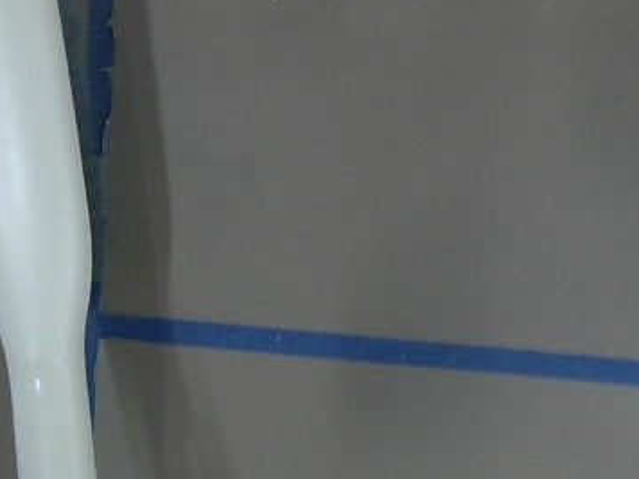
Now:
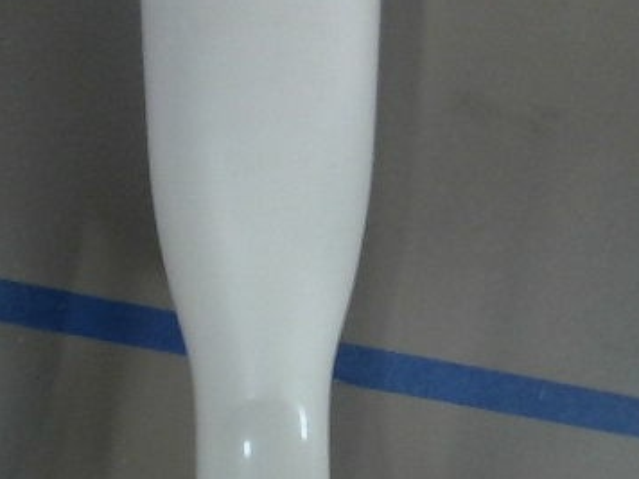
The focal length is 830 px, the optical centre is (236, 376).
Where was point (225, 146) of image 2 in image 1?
out of view
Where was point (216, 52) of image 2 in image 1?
out of view
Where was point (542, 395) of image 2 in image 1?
[279, 339]
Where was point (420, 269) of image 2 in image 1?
[184, 265]
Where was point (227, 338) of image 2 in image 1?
[14, 330]
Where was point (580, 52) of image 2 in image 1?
[267, 116]
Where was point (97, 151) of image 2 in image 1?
out of view
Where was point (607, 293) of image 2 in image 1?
[311, 268]
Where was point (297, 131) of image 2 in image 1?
[35, 215]
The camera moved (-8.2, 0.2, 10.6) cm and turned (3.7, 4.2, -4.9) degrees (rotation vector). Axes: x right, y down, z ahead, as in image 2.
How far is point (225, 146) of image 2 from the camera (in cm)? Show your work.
In image 1: out of view, so can't triangulate
Estimated depth: about 13.1 cm
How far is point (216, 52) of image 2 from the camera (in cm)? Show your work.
In image 1: out of view, so can't triangulate
Estimated depth: about 12.9 cm
